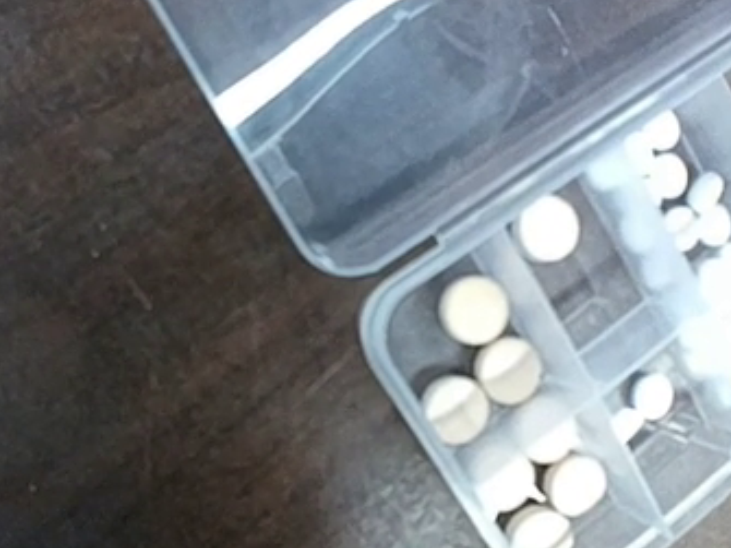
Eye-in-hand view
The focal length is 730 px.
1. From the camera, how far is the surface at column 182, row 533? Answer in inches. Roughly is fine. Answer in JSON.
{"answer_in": 5}
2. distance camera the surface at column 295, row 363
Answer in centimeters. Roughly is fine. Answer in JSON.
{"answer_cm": 12}
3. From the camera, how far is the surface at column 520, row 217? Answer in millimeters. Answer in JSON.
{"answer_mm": 126}
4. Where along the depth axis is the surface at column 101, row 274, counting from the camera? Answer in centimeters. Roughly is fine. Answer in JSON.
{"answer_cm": 12}
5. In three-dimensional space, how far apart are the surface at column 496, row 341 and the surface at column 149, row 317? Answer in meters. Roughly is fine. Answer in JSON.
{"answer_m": 0.06}
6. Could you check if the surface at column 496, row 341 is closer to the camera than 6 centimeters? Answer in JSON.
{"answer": false}
